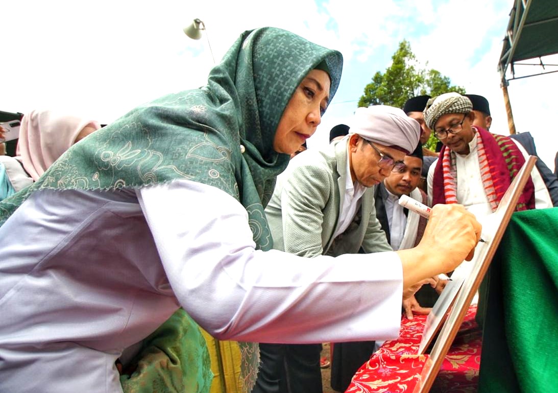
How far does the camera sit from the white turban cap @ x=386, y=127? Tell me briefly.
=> Estimated at 6.2 feet.
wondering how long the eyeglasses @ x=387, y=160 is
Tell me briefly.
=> 0.6 feet.
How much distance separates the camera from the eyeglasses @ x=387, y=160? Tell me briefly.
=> 6.1 feet, roughly.
